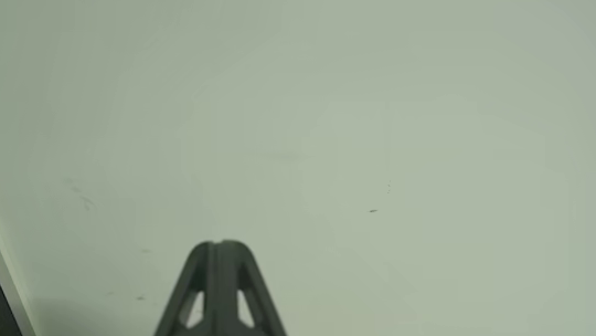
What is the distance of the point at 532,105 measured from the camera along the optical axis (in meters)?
0.620

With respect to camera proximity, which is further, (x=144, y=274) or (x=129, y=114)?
(x=144, y=274)

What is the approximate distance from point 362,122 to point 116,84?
0.287 meters

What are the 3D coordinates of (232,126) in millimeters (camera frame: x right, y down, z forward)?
(-77, -48, 640)

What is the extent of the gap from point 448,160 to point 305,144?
0.167 metres

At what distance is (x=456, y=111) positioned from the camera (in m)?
0.655

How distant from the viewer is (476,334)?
742mm

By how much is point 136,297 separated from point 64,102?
0.297m

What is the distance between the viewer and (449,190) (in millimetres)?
667

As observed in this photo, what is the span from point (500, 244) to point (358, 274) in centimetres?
17.4

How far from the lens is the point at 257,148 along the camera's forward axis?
2.147 feet

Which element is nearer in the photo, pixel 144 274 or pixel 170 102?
pixel 170 102

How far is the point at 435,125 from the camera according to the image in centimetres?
66.4

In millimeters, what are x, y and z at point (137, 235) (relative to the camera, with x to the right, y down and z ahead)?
(-212, 90, 689)

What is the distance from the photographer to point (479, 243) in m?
0.682

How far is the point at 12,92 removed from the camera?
58.9 centimetres

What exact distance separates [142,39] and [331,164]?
264 millimetres

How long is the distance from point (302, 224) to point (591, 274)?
359 millimetres

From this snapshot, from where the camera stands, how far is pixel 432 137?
2.191 ft

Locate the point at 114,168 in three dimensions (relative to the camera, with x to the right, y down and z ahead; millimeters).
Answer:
(-225, -1, 644)
